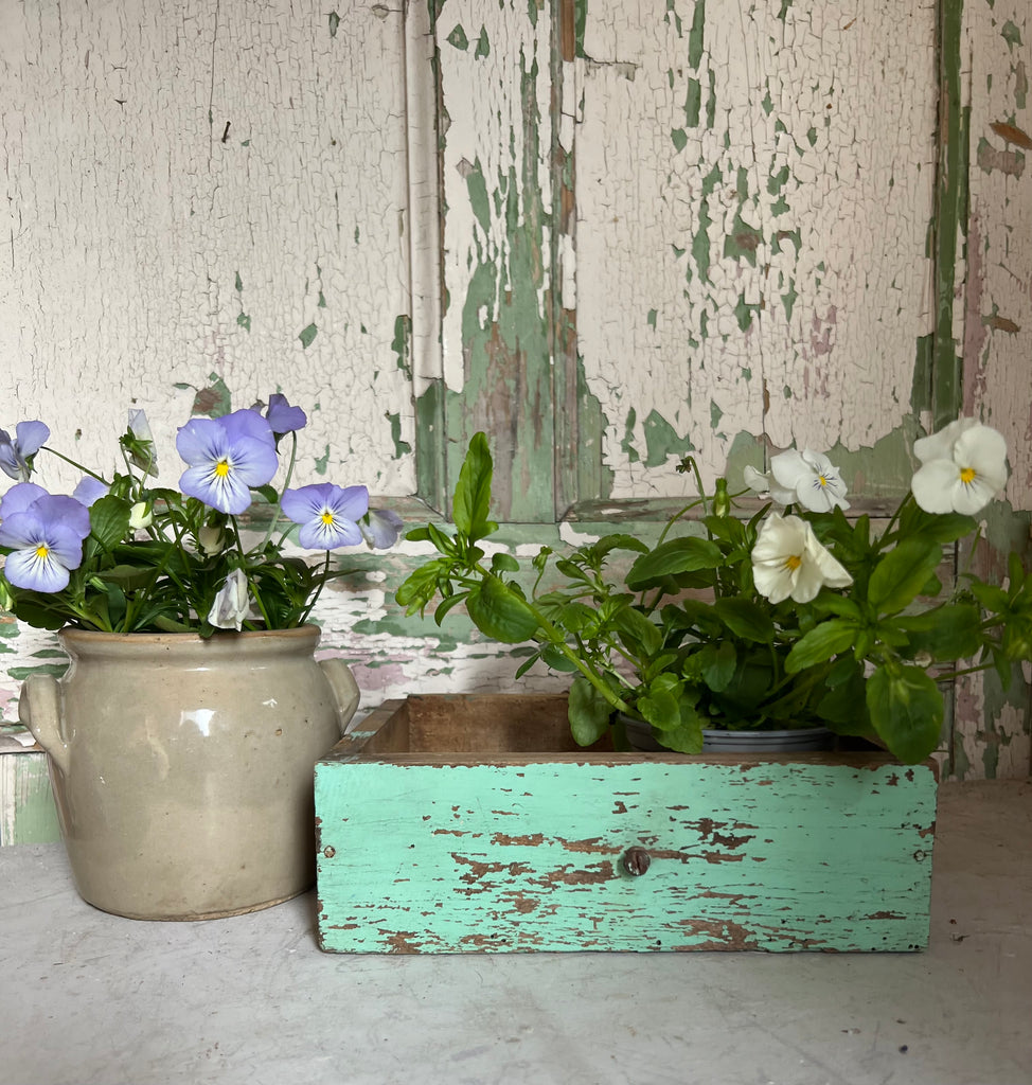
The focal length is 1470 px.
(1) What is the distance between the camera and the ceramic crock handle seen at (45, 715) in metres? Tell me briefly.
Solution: It's 0.715m away.
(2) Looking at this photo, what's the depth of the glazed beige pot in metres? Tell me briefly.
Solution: The depth is 0.700m.
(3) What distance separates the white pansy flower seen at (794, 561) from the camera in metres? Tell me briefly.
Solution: 0.631m or so.
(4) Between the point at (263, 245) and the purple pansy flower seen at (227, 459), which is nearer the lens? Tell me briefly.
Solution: I'd say the purple pansy flower seen at (227, 459).
